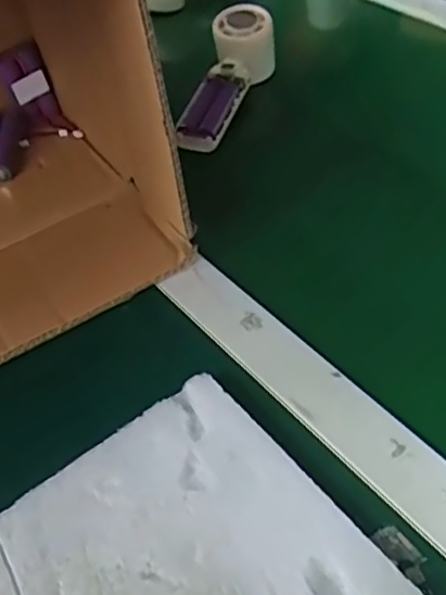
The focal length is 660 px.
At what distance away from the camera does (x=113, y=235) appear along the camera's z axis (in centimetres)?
50.8

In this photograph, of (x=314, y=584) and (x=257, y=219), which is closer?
(x=314, y=584)

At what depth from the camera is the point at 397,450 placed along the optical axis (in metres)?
0.361

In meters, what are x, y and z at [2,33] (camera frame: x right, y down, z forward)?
(-0.179, -0.215, 0.534)

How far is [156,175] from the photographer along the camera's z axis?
19.87 inches

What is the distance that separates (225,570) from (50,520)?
92 millimetres

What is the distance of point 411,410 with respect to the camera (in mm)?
536

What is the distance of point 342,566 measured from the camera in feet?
1.028

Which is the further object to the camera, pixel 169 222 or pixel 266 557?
pixel 169 222

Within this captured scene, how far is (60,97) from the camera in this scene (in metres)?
0.597

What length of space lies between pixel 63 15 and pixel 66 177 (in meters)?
0.130

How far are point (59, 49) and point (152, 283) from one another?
0.250 meters

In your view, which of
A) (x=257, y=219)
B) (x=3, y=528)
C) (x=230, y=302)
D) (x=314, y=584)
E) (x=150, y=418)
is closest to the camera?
(x=314, y=584)

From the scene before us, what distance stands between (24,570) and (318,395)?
0.181 m

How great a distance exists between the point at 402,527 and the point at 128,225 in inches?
11.79

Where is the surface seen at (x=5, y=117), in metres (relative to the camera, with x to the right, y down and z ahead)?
(-0.189, -0.157, 0.575)

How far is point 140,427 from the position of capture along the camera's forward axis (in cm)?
37.5

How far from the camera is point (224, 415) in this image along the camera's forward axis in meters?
0.373

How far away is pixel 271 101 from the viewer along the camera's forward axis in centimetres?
63.9

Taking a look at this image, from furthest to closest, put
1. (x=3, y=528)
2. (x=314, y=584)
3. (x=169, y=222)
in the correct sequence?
(x=169, y=222), (x=3, y=528), (x=314, y=584)

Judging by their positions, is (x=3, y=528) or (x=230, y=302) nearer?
(x=3, y=528)

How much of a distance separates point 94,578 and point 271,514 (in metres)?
0.090

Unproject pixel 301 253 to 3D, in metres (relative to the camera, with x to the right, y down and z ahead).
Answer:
(0.066, -0.037, 0.556)
